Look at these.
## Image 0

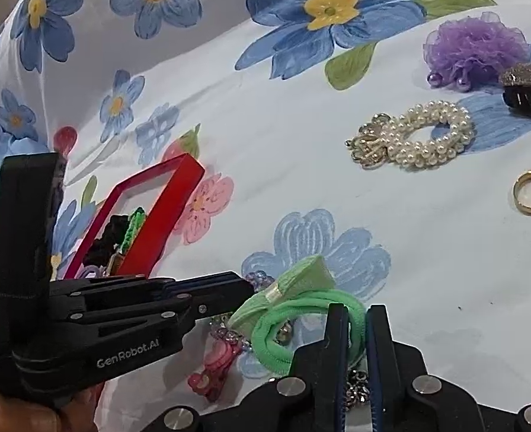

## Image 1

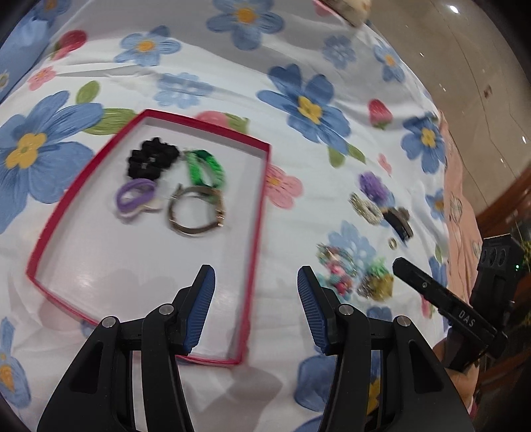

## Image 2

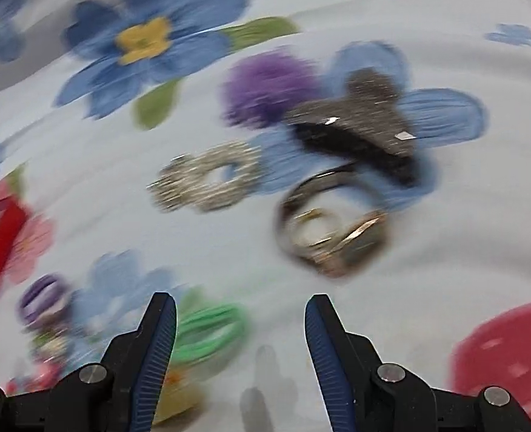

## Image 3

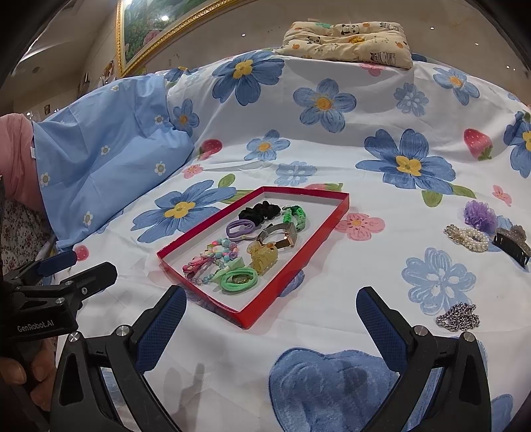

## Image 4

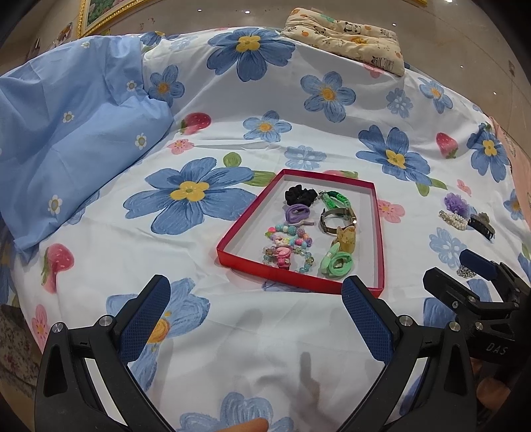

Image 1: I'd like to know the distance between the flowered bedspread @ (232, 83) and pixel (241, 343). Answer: roughly 450 mm
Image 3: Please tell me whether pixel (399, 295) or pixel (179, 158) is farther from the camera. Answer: pixel (179, 158)
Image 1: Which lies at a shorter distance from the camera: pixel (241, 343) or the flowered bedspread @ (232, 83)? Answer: pixel (241, 343)
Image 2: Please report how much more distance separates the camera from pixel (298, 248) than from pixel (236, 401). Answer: roughly 40 mm
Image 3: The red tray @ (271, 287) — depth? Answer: roughly 205 mm
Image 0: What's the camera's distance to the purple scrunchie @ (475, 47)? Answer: roughly 202 mm
